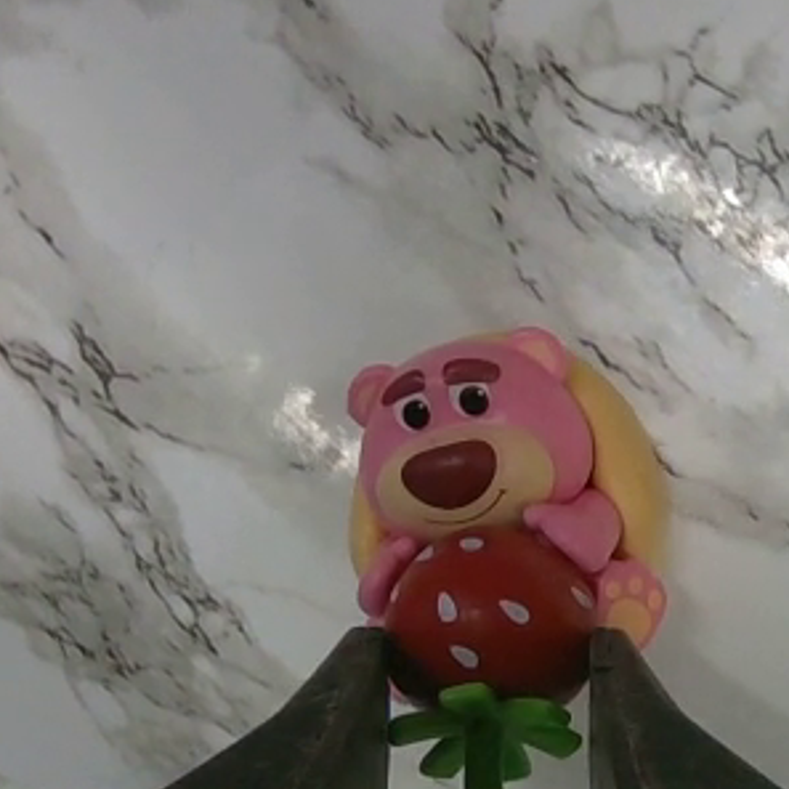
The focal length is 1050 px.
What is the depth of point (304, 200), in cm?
19.5
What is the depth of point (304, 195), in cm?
19.4
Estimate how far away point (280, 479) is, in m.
0.201
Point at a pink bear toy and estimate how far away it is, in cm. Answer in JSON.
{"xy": [495, 429], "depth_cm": 15.2}
